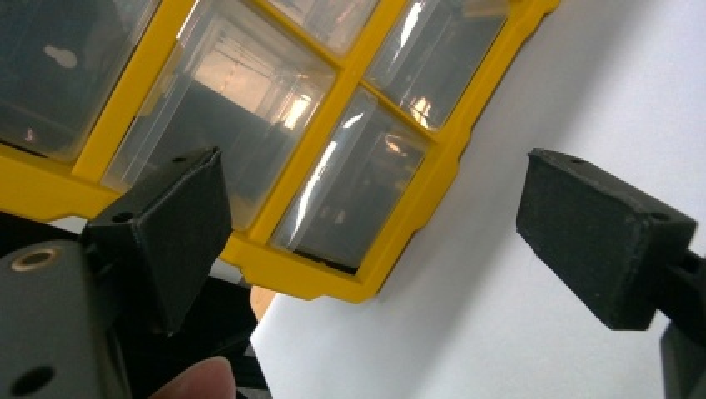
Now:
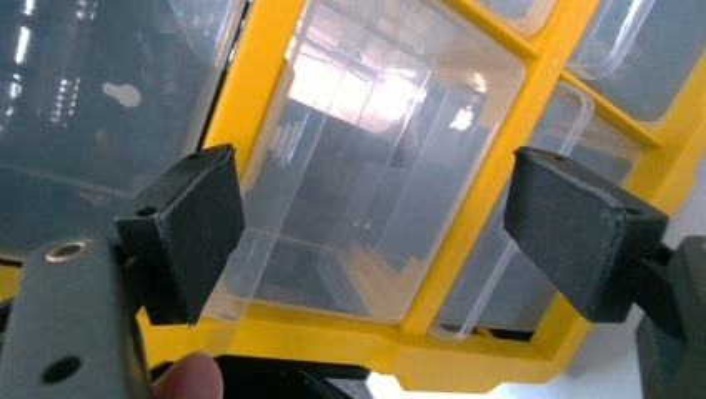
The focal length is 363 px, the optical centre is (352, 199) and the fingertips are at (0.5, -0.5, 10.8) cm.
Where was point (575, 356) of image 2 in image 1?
[382, 286]
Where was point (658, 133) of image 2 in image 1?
[437, 135]
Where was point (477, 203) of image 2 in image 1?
[300, 159]
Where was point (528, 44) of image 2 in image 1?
[336, 60]
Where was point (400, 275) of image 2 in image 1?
[253, 204]
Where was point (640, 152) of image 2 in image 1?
[427, 146]
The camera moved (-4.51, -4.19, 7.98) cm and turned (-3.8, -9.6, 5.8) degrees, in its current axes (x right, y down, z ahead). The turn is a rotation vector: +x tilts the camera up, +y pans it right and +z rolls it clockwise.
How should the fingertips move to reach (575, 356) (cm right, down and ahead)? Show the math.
Match in image 1: (382, 286)
Lens distortion: small
Without the rotation = (382, 286) rotated by (3.8, 9.6, -5.8) degrees = (451, 256)
Shift in x = 451 - 575 = -124 px
Pixels from centre = 451 - 352 = 99 px
Depth = (focal length × move right - pixels from centre × move ahead) / shift = (363 × (-4.51) - 99 × 7.98) / (-124) = (-1637.13 - 790.02) / (-124) = -2427.15 / (-124) = 19.6 cm
Right of the camera ≈ 12.2 cm
Down from the camera ≈ 8.6 cm
From the fingertips = (right, down, depth) - fingertips = (12.2, 8.6, 19.6) - (0.5, -0.5, 10.8) = (11.7, 9.1, 8.8) cm
Is that point where the fingertips would close? no
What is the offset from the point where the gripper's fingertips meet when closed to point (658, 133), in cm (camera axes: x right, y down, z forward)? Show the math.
Match in image 1: (437, 135)
Lens distortion: small
Without the rotation = (437, 135) rotated by (3.8, 9.6, -5.8) degrees = (497, 93)
Shift in x = 497 - 658 = -161 px
Pixels from centre = 497 - 352 = 145 px
Depth = (focal length × move right - pixels from centre × move ahead) / shift = (363 × (-4.51) - 145 × 7.98) / (-161) = (-1637.13 - 1157.1) / (-161) = -2794.23 / (-161) = 17.4 cm
Right of the camera ≈ 14.9 cm
Down from the camera ≈ -3.2 cm
From the fingertips = (right, down, depth) - fingertips = (14.9, -3.2, 17.4) - (0.5, -0.5, 10.8) = (14.4, -2.7, 6.6) cm
Is that point where the fingertips would close? no
